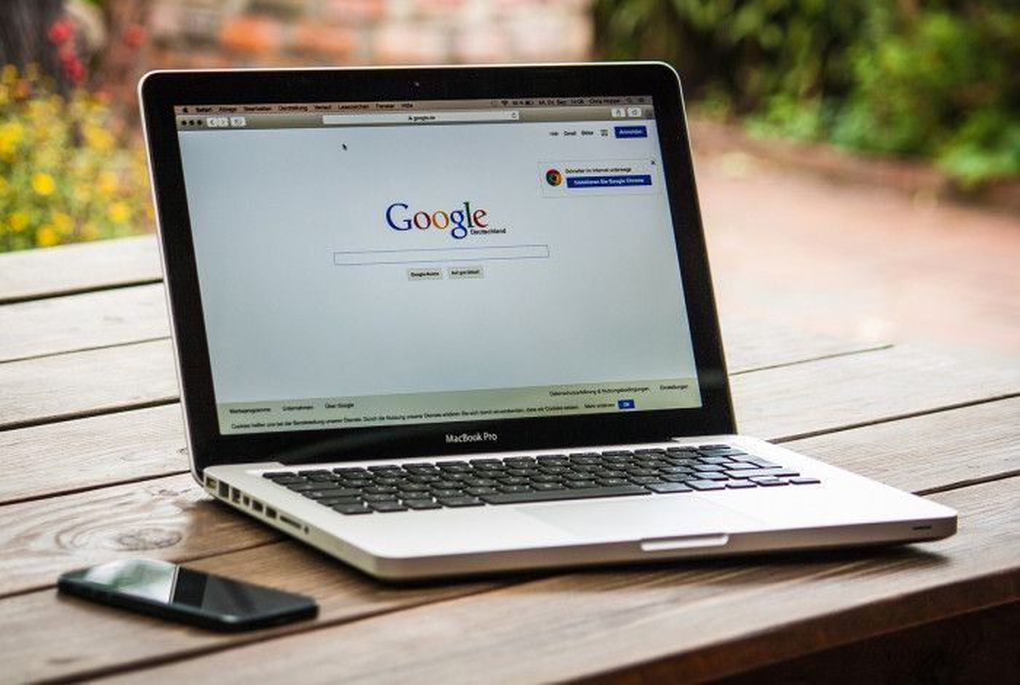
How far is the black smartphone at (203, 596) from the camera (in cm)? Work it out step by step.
Edges: (77, 569), (299, 621)
Physical size across the line of sight ≈ 14.7 cm
Size in pixels = √((299 - 77)² + (621 - 569)²) = 228 px
Focal length ≈ 2330 px
Depth = focal length × physical size / size in pixels = 2330 × 14.7 / 228 = 150.2 cm
